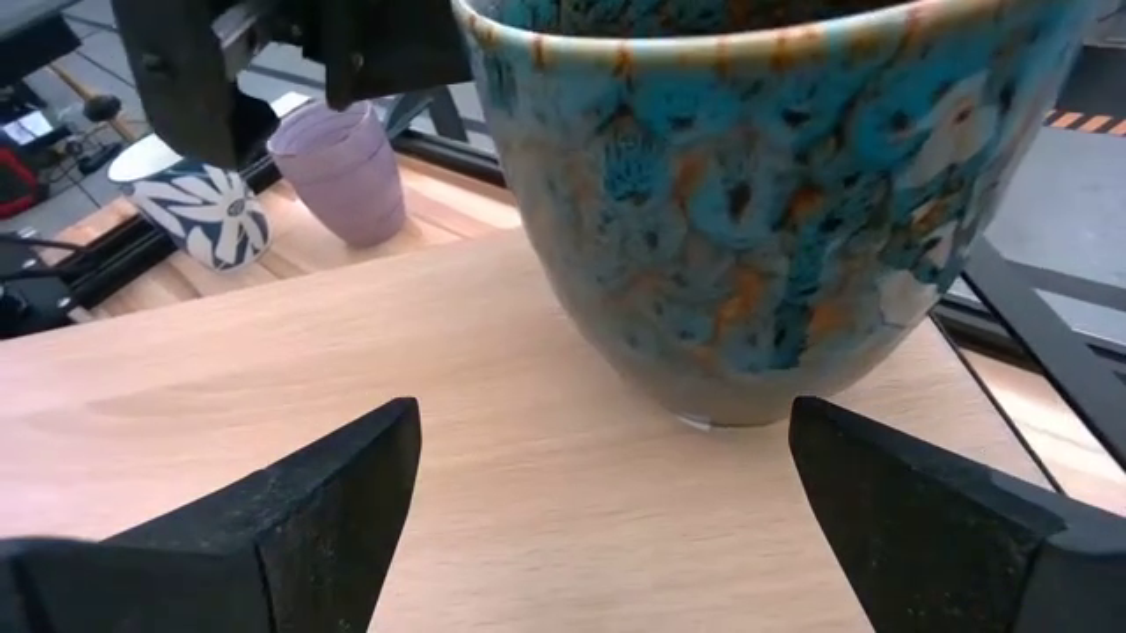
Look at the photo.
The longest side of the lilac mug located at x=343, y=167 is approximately 5 inches.
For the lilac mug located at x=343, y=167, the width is 3 inches.
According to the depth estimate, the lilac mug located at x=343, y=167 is 17 inches from the camera.
